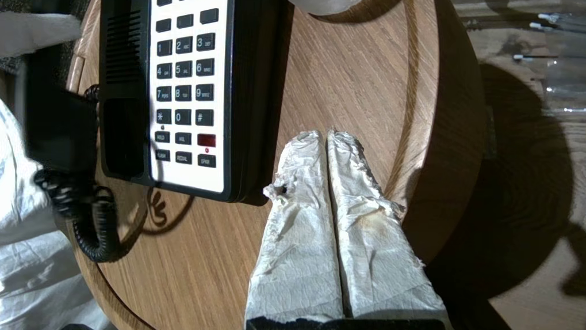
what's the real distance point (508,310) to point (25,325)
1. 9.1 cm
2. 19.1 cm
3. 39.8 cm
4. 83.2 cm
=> 4. 83.2 cm
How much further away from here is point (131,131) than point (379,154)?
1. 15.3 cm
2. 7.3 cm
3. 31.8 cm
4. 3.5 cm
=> 2. 7.3 cm
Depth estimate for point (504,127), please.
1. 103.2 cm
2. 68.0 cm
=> 2. 68.0 cm
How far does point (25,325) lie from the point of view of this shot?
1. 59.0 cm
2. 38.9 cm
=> 1. 59.0 cm
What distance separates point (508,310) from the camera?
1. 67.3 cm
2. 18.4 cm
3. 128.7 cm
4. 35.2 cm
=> 1. 67.3 cm
